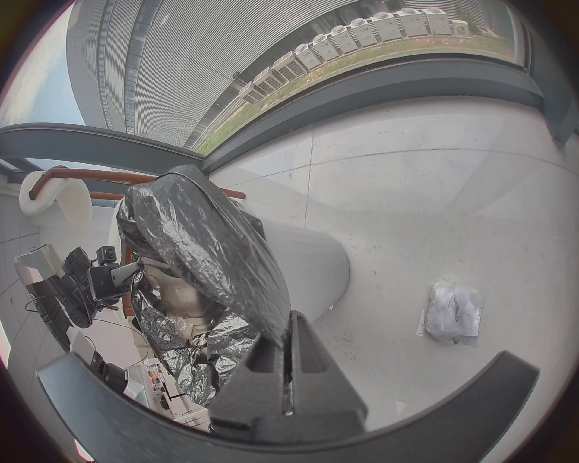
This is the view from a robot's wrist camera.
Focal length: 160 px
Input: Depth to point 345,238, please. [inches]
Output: 11.5 in
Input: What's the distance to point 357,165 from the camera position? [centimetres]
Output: 28.0 cm
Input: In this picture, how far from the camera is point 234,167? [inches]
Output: 24.2 in
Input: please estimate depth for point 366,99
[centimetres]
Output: 24.7 cm
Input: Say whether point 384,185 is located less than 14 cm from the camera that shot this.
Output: nope
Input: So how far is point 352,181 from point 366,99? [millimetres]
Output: 193 mm
